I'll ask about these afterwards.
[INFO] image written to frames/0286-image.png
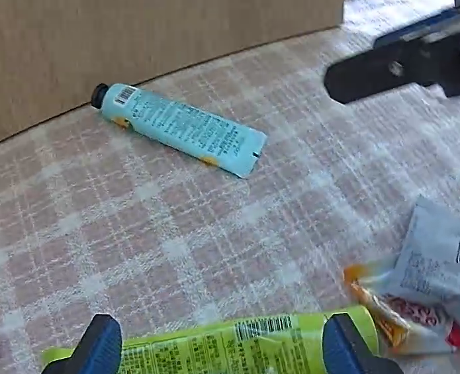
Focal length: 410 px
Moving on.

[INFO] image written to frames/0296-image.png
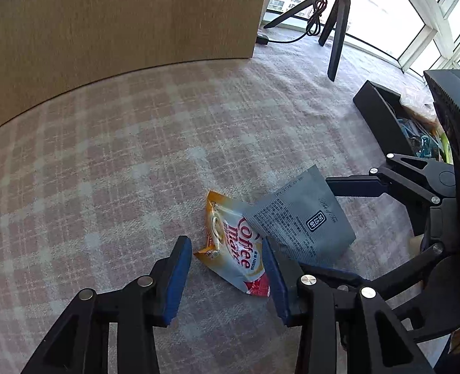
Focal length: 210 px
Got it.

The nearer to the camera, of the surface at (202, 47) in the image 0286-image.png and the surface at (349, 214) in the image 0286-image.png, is the surface at (349, 214) in the image 0286-image.png.
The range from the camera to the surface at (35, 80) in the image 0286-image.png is 23.5 centimeters.
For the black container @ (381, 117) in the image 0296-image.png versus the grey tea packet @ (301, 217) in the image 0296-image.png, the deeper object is the black container.
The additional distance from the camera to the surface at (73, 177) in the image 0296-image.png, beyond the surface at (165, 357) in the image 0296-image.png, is 3.2 centimeters.
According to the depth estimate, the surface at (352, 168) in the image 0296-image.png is 19.9 centimeters from the camera.
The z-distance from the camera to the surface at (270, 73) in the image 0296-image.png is 23.2 centimeters.
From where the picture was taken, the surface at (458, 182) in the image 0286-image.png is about 22.6 centimeters away.
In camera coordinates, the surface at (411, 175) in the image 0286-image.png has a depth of 22.6 centimeters.
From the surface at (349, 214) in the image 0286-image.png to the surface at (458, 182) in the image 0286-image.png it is 8.3 centimeters.
